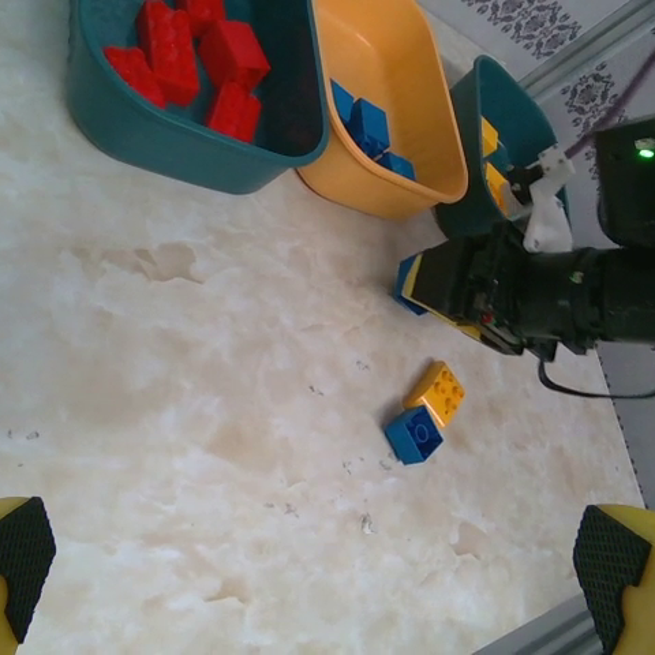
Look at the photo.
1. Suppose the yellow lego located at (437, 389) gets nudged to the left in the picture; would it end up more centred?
yes
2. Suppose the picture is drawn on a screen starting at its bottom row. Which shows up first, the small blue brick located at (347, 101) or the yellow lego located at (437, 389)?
the yellow lego
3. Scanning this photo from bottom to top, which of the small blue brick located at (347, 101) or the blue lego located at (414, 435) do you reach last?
the small blue brick
